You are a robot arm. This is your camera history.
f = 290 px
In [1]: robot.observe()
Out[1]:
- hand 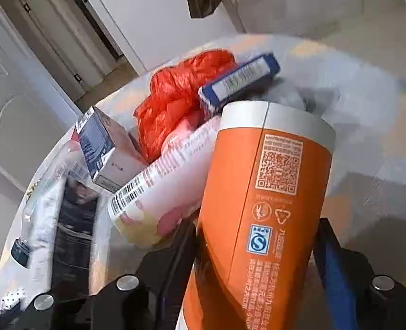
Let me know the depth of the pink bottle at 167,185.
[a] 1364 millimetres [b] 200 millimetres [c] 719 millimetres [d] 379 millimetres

b

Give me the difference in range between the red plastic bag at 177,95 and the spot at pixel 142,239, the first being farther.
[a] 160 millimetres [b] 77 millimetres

b

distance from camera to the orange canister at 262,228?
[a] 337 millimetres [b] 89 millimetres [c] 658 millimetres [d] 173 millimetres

b

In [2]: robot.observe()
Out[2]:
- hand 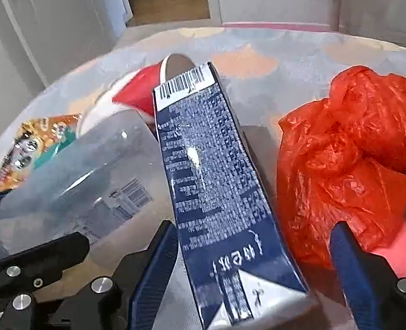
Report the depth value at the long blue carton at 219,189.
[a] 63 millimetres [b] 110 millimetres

b

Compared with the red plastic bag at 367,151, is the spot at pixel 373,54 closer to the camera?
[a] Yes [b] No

b

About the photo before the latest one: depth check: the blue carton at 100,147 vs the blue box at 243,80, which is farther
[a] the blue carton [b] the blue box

a

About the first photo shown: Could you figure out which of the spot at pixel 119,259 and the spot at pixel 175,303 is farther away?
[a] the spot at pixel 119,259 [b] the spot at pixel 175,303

a

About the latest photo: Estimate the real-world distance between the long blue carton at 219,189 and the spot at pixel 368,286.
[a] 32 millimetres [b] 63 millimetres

b

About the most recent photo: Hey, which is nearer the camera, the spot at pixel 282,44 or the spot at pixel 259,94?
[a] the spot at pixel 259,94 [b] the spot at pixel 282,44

a

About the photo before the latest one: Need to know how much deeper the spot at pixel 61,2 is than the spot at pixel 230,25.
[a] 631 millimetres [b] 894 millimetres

b

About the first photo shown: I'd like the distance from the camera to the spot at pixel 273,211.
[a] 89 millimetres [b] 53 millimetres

a

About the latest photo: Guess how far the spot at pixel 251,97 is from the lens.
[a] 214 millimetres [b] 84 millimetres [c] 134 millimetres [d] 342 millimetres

a

